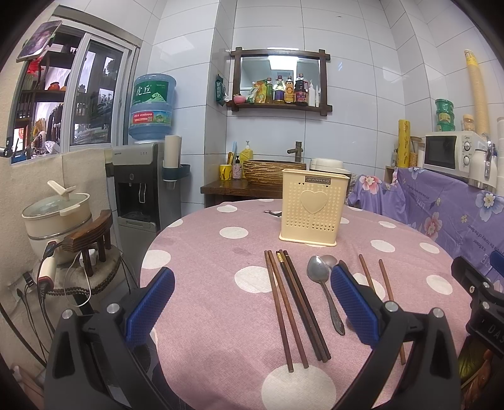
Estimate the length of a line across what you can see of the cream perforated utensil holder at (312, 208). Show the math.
Actual span ≈ 13.1 cm
Edges: (282, 204), (342, 210)
Span in pixels = √((342 − 282)² + (210 − 204)²) = 60 px
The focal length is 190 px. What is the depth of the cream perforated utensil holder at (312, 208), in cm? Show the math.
Depth = focal length × actual span ÷ span in pixels = 190 × 13.1 ÷ 60 = 41.5 cm
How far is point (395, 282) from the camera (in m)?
0.258
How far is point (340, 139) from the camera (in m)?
1.280
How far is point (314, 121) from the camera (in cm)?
127.6
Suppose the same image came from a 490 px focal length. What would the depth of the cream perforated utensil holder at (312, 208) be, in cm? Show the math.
Depth = focal length × actual span ÷ span in pixels = 490 × 13.1 ÷ 60 = 107.0 cm
